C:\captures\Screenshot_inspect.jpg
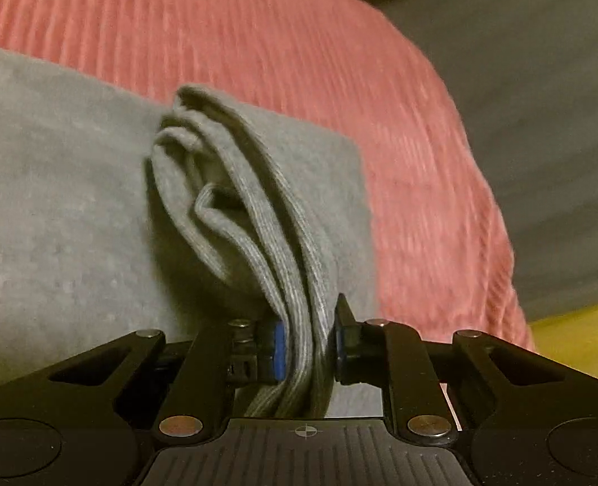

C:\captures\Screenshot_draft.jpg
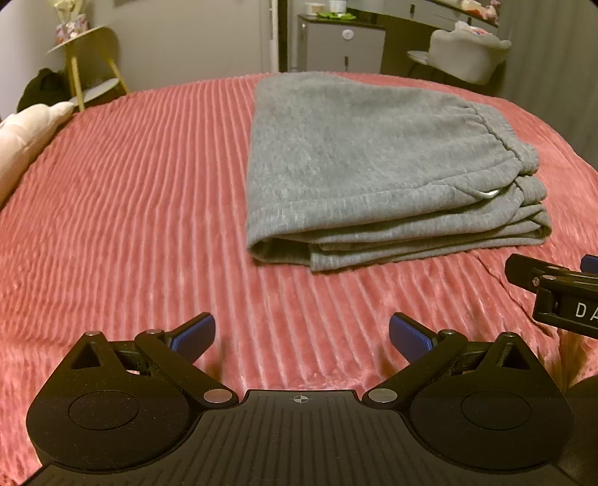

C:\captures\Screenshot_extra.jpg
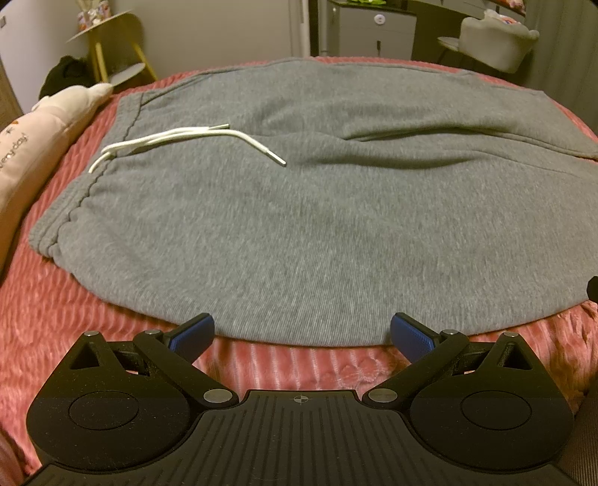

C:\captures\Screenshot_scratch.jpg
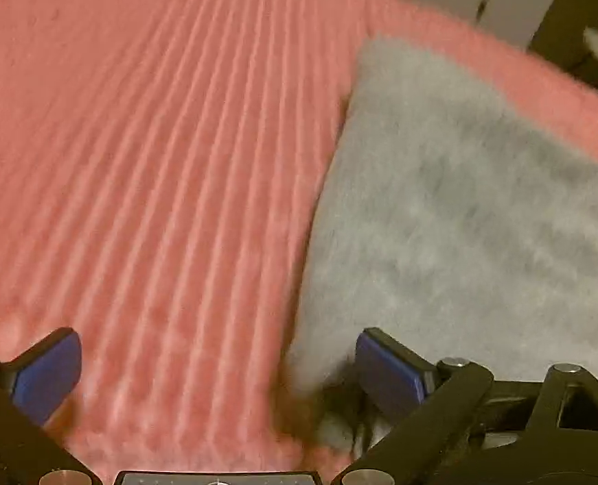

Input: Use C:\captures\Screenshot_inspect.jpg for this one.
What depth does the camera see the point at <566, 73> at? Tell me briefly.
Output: Around 103.2 cm.
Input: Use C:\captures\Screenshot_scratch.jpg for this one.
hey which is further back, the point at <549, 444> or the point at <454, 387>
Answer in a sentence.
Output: The point at <454, 387> is the farther one.
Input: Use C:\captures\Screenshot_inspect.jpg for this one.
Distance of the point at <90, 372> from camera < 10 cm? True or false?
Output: true
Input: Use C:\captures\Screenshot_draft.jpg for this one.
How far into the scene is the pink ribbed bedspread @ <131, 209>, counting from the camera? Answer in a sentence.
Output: I'd estimate 24.6 cm.
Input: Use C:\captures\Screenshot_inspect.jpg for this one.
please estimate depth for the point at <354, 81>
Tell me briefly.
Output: About 43.2 cm from the camera.
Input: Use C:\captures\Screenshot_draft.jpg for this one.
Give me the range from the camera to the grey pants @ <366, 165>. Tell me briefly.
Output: Estimated at 22.9 cm.
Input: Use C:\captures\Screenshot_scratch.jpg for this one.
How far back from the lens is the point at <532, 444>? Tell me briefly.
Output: 7.1 cm.
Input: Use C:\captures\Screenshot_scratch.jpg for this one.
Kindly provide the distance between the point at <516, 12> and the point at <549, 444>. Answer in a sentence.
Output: It's about 165.7 cm.
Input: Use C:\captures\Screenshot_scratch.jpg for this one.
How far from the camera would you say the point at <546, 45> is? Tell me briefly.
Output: 151.6 cm from the camera.
